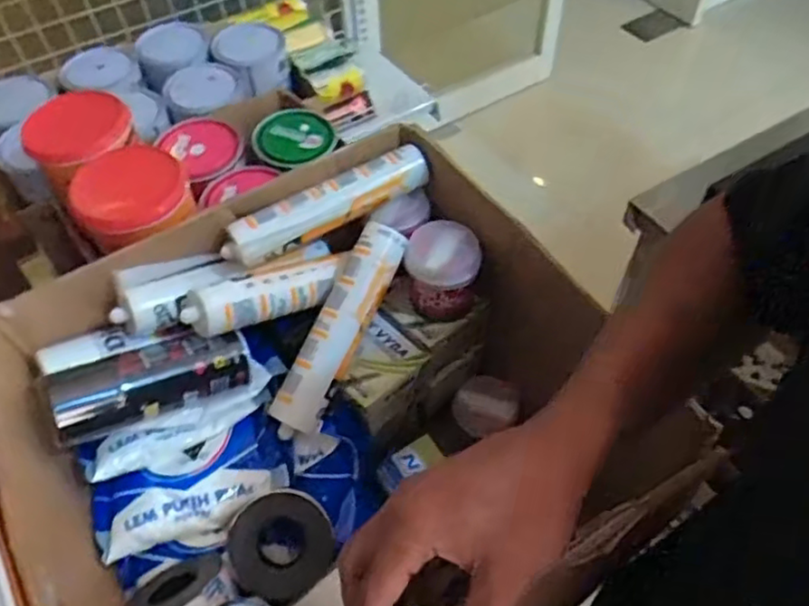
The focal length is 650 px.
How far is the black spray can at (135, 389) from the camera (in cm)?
58.1
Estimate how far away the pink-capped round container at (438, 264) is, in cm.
67.1
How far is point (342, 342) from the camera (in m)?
0.605
